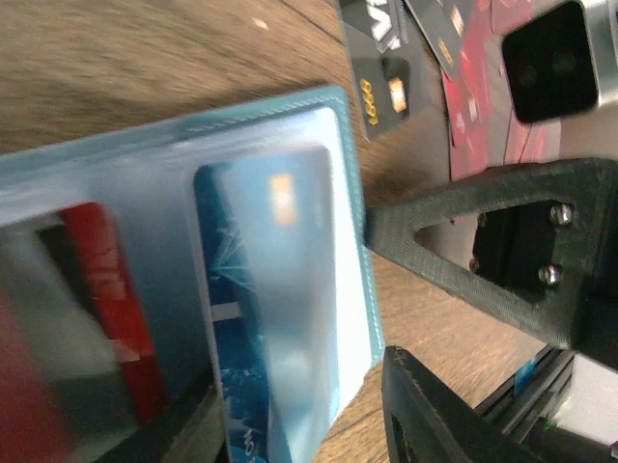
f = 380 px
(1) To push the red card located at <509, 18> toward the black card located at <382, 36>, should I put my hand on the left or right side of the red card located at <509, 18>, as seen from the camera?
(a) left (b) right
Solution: b
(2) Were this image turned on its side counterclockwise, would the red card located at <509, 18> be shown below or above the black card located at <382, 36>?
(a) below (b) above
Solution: b
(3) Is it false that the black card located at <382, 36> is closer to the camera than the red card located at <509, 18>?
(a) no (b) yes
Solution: a
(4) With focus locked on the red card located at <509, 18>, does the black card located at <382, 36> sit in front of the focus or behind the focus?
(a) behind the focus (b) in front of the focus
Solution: b
